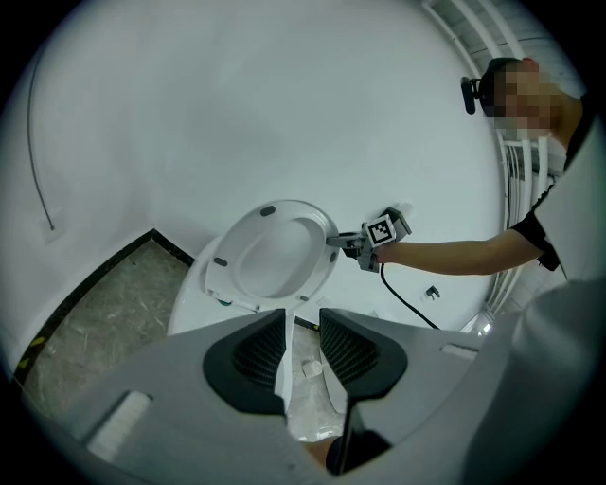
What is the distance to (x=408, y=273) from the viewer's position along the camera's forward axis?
1027mm

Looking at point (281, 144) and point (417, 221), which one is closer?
point (281, 144)

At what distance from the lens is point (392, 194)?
2.389 ft

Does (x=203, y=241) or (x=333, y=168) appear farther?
(x=203, y=241)

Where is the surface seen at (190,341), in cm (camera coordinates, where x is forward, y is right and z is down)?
(5.7, -6.2, 5.6)

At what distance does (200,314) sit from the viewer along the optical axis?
320mm

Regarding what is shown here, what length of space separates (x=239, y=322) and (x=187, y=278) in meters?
0.443

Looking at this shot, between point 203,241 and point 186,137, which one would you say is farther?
point 203,241

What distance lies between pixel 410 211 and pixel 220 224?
42.39 inches

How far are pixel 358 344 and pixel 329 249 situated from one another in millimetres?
396

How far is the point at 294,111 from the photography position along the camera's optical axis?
1.689 ft

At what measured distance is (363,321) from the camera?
76mm

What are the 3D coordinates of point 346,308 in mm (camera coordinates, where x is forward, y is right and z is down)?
(1131, 378, 581)

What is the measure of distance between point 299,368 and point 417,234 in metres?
1.374

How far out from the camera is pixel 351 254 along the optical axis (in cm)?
42.4

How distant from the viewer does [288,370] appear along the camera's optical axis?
0.388m

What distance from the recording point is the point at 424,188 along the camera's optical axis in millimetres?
719
